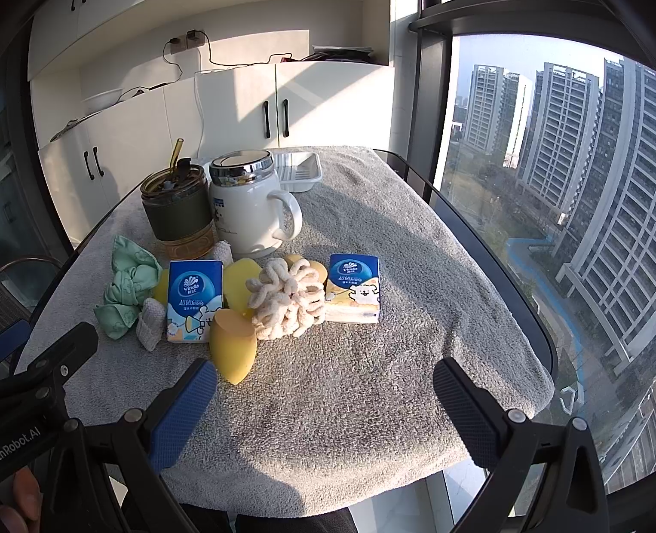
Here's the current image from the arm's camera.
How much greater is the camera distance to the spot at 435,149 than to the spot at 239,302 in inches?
22.6 inches
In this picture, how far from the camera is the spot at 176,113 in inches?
26.6 inches
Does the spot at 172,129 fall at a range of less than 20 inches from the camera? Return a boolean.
False
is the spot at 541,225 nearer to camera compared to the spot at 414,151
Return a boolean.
True
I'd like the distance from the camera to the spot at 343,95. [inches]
28.9 inches
